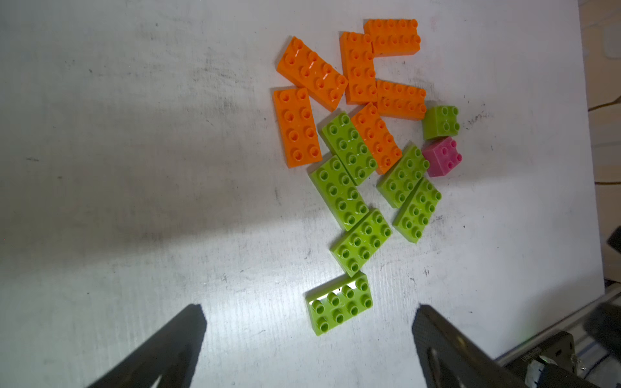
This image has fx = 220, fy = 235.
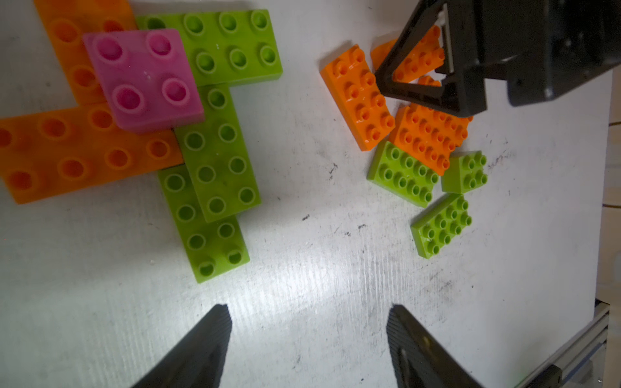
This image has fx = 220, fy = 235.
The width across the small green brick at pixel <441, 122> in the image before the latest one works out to 36 mm.
